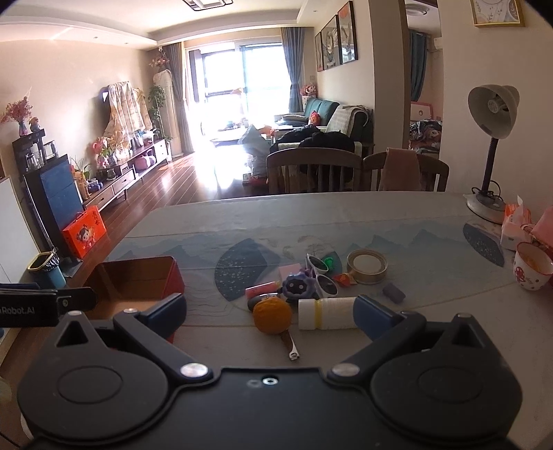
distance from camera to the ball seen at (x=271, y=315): 331 mm.
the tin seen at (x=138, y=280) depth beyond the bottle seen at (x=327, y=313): 122 mm.
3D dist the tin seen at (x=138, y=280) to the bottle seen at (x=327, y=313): 356 mm.
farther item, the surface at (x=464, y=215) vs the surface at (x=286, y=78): The surface at (x=286, y=78).
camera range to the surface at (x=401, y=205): 665 mm.
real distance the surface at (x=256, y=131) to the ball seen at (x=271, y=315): 2563 mm.
